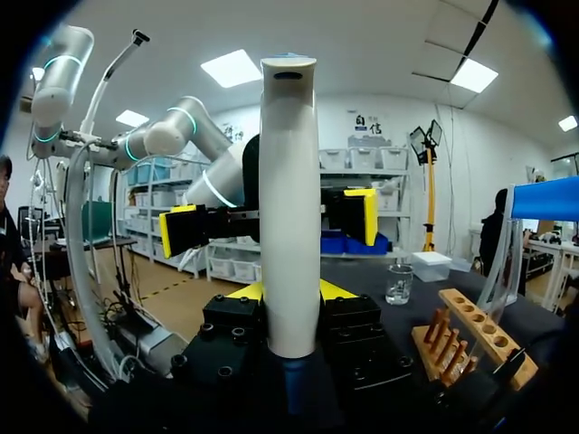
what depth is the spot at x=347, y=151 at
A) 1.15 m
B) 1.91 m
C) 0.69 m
B
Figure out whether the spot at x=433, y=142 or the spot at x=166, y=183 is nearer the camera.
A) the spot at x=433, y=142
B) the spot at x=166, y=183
A
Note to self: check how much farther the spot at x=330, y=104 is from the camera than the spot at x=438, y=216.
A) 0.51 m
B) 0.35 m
B
